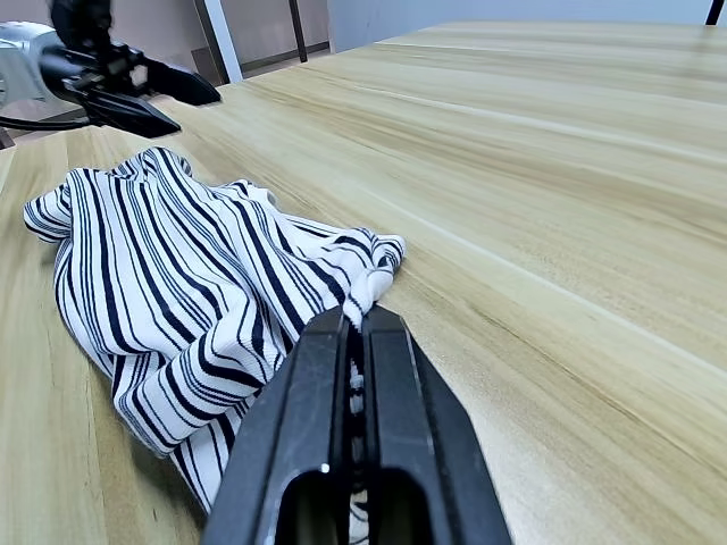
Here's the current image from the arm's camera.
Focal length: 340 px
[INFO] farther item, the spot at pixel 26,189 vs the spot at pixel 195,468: The spot at pixel 26,189
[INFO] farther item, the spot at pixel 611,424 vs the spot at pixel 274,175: The spot at pixel 274,175
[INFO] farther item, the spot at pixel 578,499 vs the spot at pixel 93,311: The spot at pixel 93,311
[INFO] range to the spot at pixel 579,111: 36cm
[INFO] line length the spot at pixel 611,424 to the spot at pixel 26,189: 61cm
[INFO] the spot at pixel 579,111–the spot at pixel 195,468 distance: 45cm
